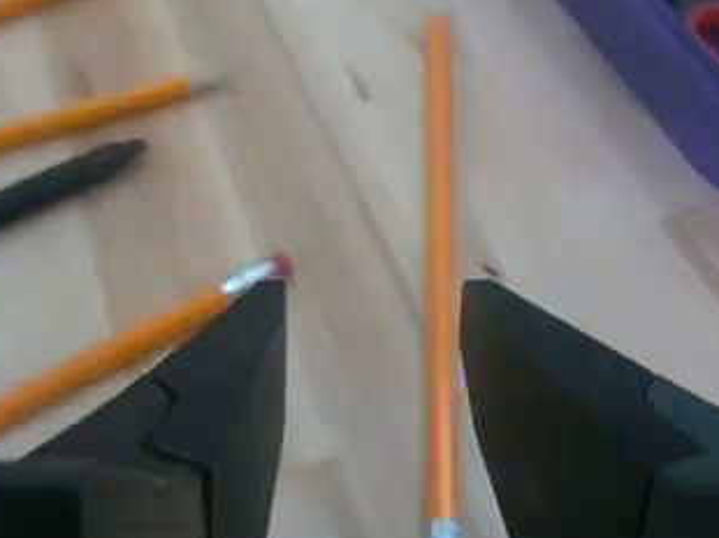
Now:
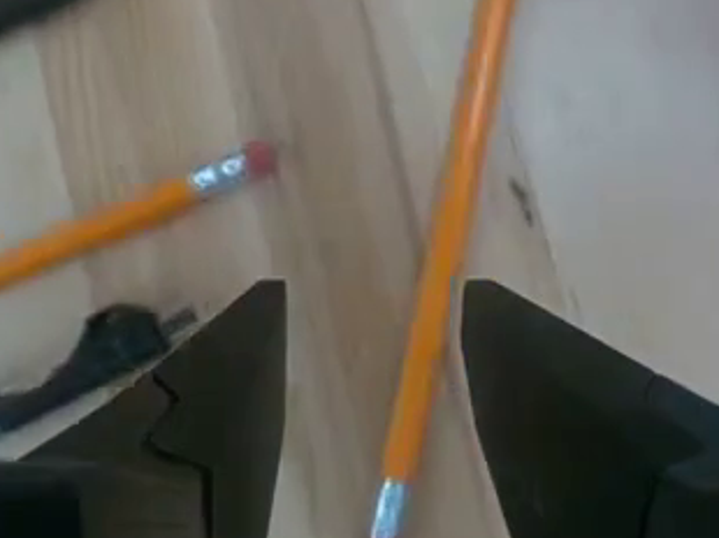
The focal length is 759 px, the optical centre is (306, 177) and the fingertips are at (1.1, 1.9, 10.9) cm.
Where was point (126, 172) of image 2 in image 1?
[162, 300]
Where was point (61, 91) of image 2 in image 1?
[104, 243]
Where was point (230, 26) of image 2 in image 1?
[243, 185]
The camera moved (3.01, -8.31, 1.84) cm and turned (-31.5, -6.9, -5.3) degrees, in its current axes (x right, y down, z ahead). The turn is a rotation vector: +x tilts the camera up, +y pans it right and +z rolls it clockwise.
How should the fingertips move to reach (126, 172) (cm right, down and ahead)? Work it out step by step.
Match in image 1: (162, 300)
Lens distortion: small
With the camera's turn undone = (162, 300) rotated by (31.5, 6.9, 5.3) degrees = (260, -143)
Parallax in y = -143 - 172 = -315 px
Pixels from centre = -143 - 177 = -320 px
Depth = (focal length * move down - pixels from centre * move ahead) / parallax = (759 * (-8.31) - (-320) * 1.84) / (-315) = (-6307.29 - (-588.8)) / (-315) = -5718.49 / (-315) = 18.2 cm
Right of the camera = (x - centre x) * depth / focal length = (126 - 306) * 18.2 / 759 = -4.3 cm
Down from the camera = (y - centre y) * depth / focal length = (172 - 177) * 18.2 / 759 = -0.1 cm
From the fingertips = (right, down, depth) - fingertips = (-4.3, -0.1, 18.2) - (1.1, 1.9, 10.9) = (-5.4, -2.0, 7.3) cm
Would closing now pinch that exact spot? no
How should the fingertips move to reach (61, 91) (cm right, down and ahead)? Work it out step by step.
Match in image 1: (104, 243)
Lens distortion: small
With the camera's turn undone = (104, 243) rotated by (31.5, 6.9, 5.3) degrees = (199, -215)
Parallax in y = -215 - 91 = -306 px
Pixels from centre = -215 - 177 = -392 px
Depth = (focal length * move down - pixels from centre * move ahead) / parallax = (759 * (-8.31) - (-392) * 1.84) / (-306) = (-6307.29 - (-721.28)) / (-306) = -5586.01 / (-306) = 18.3 cm
Right of the camera = (x - centre x) * depth / focal length = (61 - 306) * 18.3 / 759 = -5.9 cm
Down from the camera = (y - centre y) * depth / focal length = (91 - 177) * 18.3 / 759 = -2.1 cm
From the fingertips = (right, down, depth) - fingertips = (-5.9, -2.1, 18.3) - (1.1, 1.9, 10.9) = (-7.0, -4.0, 7.4) cm
Would closing now pinch that exact spot? no
